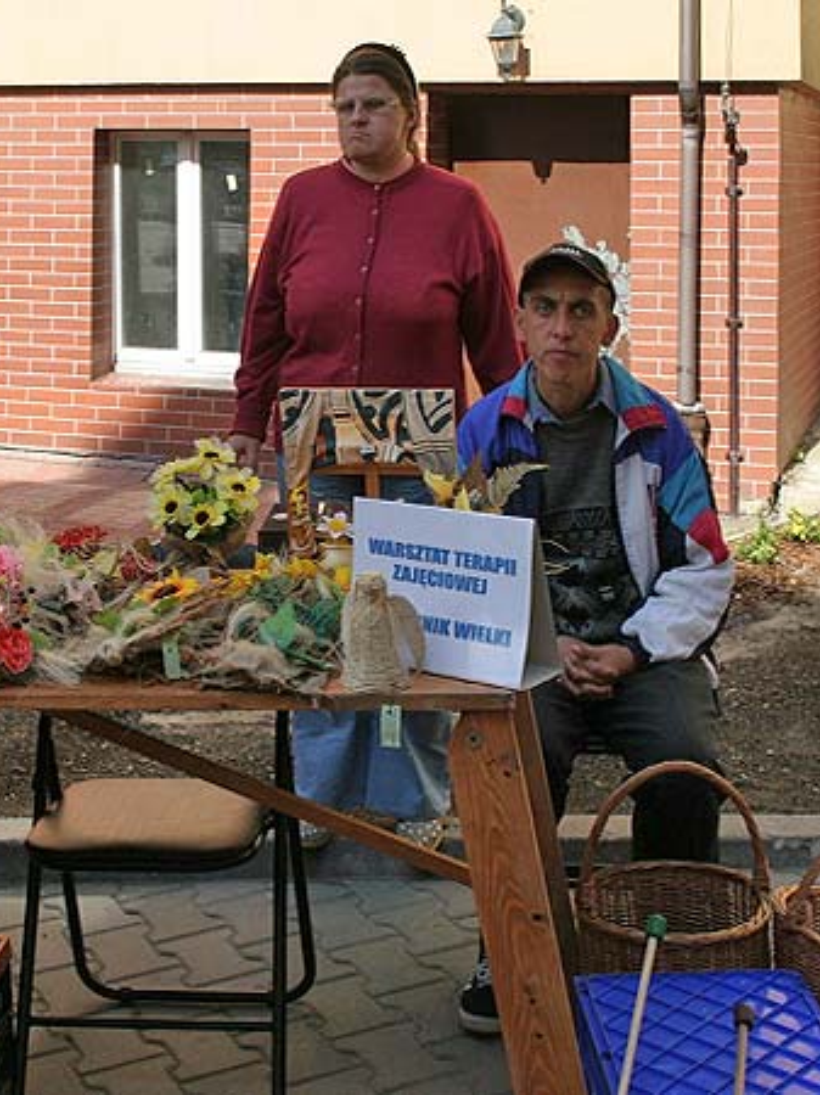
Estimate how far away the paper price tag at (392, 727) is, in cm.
372.9
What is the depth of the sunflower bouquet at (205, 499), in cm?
385.2
